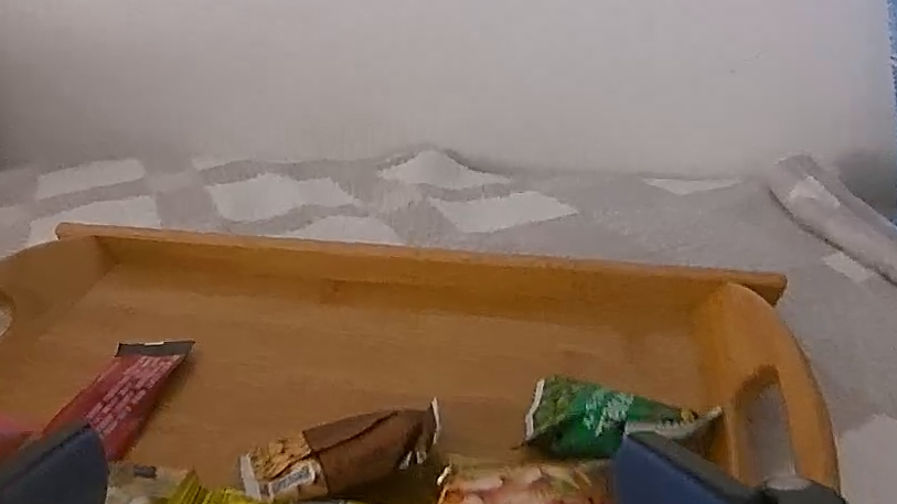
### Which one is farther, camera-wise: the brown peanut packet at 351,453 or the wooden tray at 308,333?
The wooden tray

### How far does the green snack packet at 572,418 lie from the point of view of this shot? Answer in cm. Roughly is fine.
26 cm

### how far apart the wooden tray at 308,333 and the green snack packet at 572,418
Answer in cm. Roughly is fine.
14 cm

